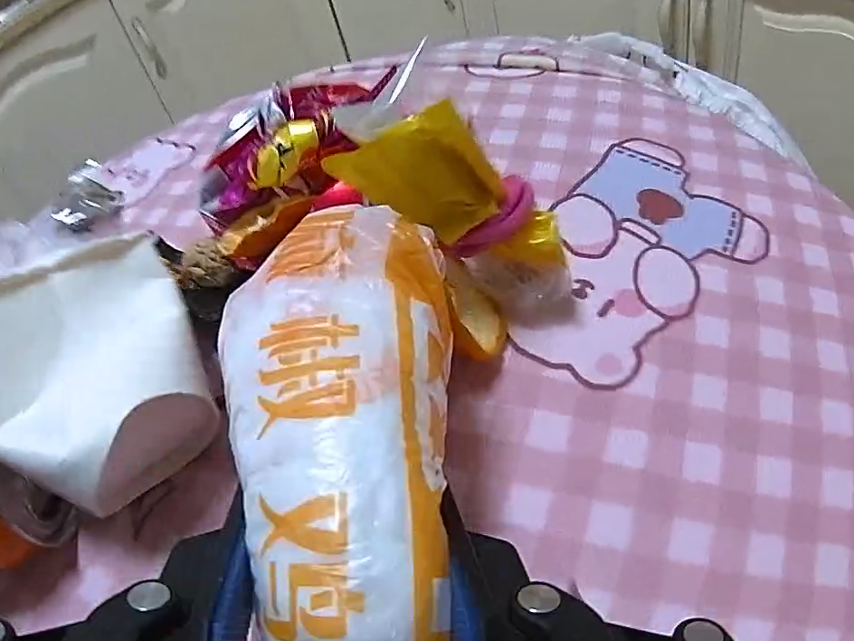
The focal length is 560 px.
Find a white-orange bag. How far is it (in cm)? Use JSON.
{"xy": [338, 340], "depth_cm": 10.6}
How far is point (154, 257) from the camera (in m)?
0.191
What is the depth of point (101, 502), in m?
0.155
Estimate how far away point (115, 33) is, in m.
0.853
